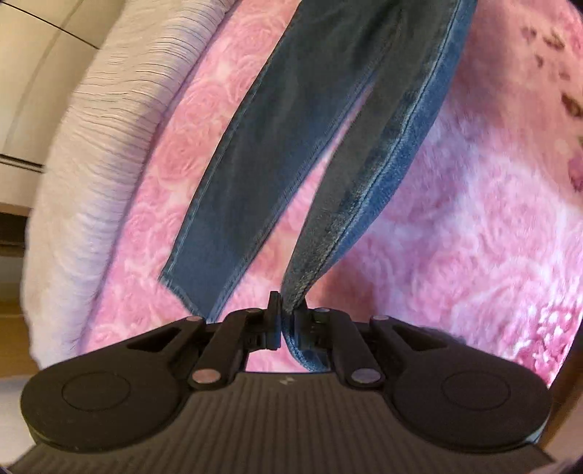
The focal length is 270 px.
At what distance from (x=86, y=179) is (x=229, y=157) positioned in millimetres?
355

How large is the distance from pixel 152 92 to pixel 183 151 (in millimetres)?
146

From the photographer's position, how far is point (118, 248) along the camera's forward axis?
0.54m

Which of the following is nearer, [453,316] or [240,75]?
[453,316]

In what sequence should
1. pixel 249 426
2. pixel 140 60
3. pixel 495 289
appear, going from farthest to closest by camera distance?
pixel 140 60
pixel 495 289
pixel 249 426

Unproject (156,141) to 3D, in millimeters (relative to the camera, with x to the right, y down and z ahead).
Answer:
(-278, -206, 494)

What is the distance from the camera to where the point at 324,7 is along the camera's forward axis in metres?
0.33

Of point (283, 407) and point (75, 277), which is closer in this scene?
point (283, 407)

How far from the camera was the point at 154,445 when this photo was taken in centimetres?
3.7

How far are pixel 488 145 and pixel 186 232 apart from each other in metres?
0.47

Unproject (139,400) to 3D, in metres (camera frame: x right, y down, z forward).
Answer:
(-0.035, 0.037, 0.048)

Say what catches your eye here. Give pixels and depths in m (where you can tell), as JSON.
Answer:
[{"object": "white ribbed cover", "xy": [102, 146], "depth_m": 0.445}, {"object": "pink rose-patterned blanket", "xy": [455, 237]}]

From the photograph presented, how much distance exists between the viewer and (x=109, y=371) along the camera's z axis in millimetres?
55

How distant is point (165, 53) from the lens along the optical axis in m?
0.41

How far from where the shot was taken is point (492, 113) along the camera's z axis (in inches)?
9.50

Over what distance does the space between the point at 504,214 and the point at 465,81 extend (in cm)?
17.8

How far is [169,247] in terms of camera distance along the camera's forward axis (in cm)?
47.1

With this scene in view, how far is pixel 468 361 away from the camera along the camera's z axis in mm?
60
